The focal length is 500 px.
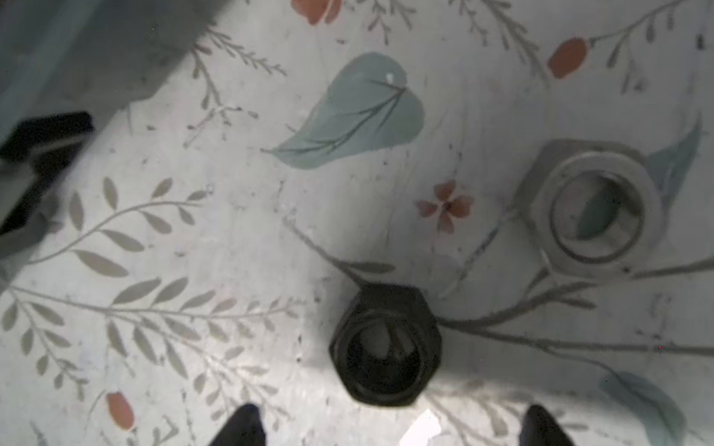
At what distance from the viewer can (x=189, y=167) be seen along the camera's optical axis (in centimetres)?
11.5

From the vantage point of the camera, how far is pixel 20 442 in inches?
5.62

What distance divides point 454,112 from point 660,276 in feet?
0.18

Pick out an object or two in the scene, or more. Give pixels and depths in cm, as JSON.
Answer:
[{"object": "silver hex nut", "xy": [595, 211], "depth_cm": 10.1}, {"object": "black hex nut", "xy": [382, 345], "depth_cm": 11.8}]

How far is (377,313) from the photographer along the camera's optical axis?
103 millimetres

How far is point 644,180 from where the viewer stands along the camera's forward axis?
8.7 centimetres

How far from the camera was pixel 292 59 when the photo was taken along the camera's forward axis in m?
0.10

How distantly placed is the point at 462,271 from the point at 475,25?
4.9 centimetres

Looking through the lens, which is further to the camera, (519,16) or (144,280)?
(144,280)

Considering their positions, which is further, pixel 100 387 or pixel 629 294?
pixel 100 387

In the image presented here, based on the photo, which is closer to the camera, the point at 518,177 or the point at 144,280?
the point at 518,177

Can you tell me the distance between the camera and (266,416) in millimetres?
128

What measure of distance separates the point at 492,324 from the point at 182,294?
0.233 ft

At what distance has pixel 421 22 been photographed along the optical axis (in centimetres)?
9.8

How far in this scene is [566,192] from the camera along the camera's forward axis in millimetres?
102

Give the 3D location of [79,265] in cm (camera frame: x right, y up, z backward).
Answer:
(-6.5, -0.8, -12.6)

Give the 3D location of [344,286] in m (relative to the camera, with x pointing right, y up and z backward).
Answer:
(-0.003, -0.012, -0.116)
